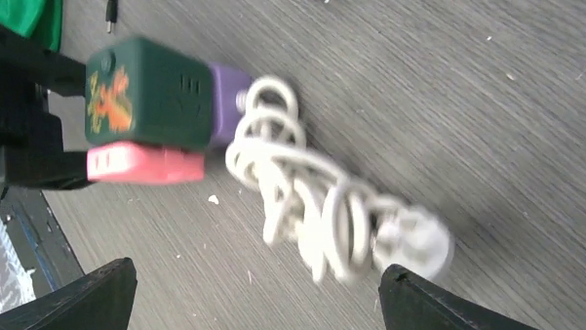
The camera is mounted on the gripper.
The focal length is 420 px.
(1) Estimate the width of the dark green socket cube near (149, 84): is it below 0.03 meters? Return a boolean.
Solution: false
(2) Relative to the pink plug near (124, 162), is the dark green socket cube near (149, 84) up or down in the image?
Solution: up
